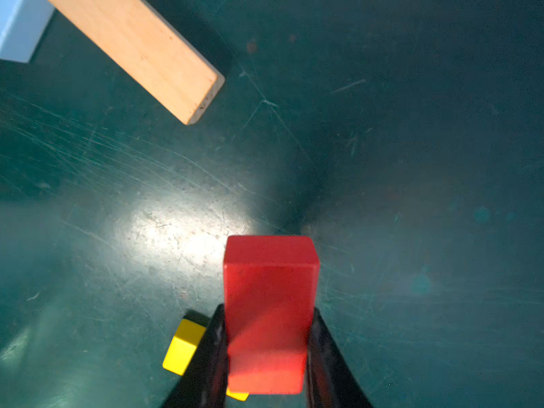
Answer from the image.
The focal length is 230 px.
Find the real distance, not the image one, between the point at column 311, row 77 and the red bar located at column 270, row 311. Taking depth into account, the point at column 311, row 77 and the red bar located at column 270, row 311 are 92mm apart.
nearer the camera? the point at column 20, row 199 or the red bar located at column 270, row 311 Of the point at column 20, row 199 and the red bar located at column 270, row 311, the lower depth value goes to the red bar located at column 270, row 311.
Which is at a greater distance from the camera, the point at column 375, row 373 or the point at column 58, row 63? Between the point at column 375, row 373 and the point at column 58, row 63, the more distant from the lens is the point at column 375, row 373.
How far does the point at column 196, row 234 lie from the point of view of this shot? The point at column 196, row 234 lies at roughly 129mm from the camera.
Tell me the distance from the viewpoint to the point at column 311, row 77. The distance between the lens and the point at column 311, row 77 is 104mm.
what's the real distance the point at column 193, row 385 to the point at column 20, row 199 A straight line from the point at column 193, row 385 to the point at column 20, row 199 would be 149mm long.
